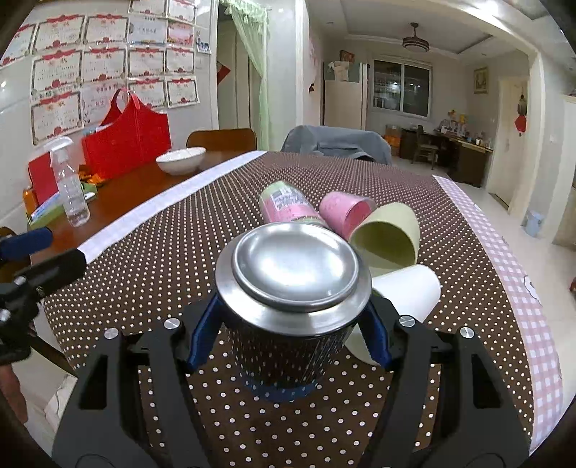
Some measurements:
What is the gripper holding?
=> It is holding a dark cup-like container with a shiny silver top.
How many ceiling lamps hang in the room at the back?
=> There is one ceiling lamp.
What depth does the camera see the spot at pixel (177, 128) at, in m? Just the number.
=> 1.132
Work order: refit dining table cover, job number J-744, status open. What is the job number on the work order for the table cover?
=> J-744
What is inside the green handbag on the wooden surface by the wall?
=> The handbag is red, not green.
From the camera, how far is the table @ (162, 252), in m? Just the number.
=> 0.272
